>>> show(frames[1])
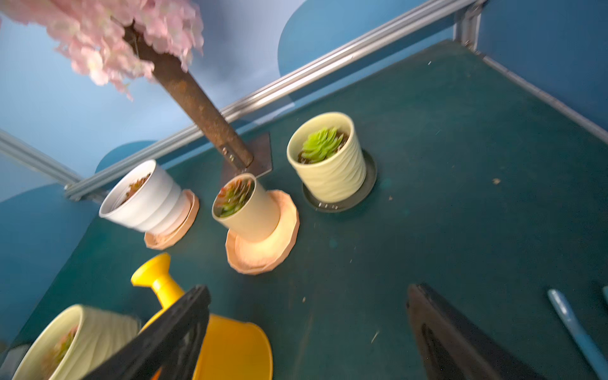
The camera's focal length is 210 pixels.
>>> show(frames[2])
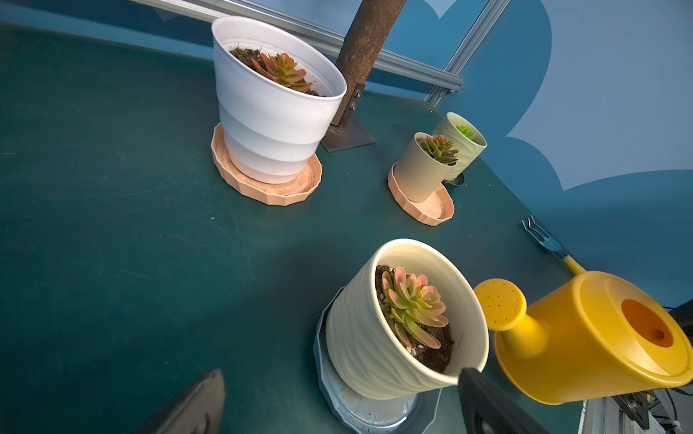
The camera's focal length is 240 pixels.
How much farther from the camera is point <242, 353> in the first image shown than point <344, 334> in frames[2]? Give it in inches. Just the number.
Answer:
1.7
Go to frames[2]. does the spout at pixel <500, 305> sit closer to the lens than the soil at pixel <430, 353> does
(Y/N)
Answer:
N
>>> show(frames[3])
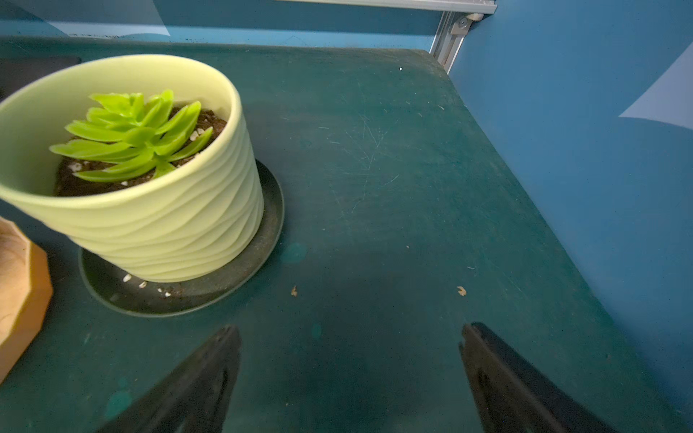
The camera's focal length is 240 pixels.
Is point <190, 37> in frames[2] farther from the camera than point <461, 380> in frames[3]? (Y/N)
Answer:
Y
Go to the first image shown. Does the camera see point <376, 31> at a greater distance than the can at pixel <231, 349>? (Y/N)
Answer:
Y
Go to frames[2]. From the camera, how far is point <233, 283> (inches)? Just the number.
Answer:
8.5
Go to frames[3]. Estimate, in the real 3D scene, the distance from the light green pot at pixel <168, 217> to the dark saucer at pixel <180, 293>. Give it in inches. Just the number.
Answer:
2.9
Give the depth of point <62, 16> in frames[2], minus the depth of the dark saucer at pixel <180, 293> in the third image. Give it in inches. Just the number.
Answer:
5.1
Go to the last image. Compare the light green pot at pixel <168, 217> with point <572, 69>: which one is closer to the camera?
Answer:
light green pot at pixel <168, 217>
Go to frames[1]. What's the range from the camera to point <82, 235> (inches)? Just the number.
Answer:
28.5
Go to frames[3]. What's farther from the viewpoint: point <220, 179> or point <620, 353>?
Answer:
point <620, 353>
